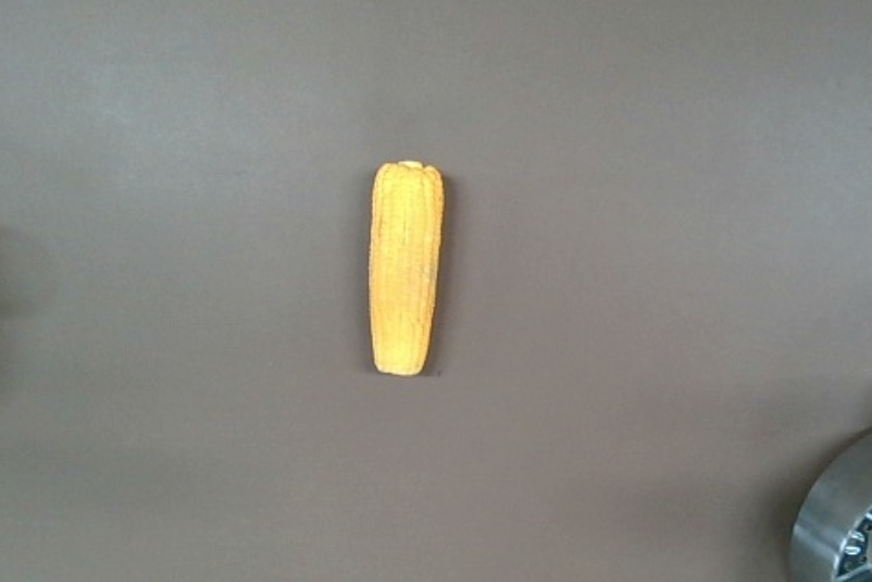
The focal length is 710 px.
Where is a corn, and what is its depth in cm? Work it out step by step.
Position in the image: (406, 188)
Endpoints: (393, 373), (411, 162)
Size in pixels = sqrt((411 - 393)**2 + (373 - 162)**2) = 212 px
Physical size ~ 15.3 cm
Depth = focal length * physical size / size in pixels = 710 * 15.3 / 212 = 51.2 cm
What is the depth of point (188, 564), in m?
0.598
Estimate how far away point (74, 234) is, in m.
0.541
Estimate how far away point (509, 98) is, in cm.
52.6
